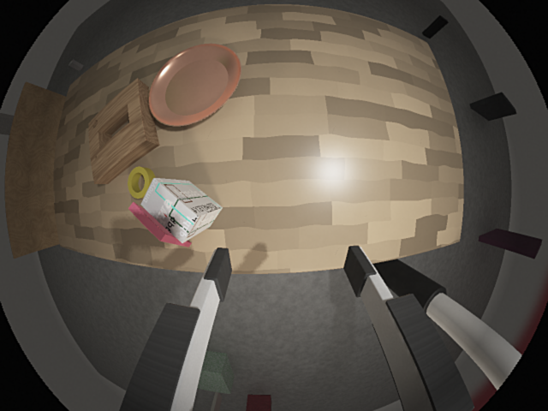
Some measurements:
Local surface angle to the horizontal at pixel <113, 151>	0°
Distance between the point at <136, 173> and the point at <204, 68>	20.7 centimeters
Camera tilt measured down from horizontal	85°
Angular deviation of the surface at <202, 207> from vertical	0°
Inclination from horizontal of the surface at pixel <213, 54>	31°
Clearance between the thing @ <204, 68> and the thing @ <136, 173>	7.5 centimeters
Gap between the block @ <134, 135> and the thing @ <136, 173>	1.9 centimeters
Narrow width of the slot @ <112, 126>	4.1 centimeters
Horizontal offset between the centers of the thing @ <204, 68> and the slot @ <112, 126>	16.0 centimeters
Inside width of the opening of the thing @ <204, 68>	16.2 centimeters
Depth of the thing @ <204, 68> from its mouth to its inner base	1.9 centimeters
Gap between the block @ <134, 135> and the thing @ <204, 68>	0.7 centimeters
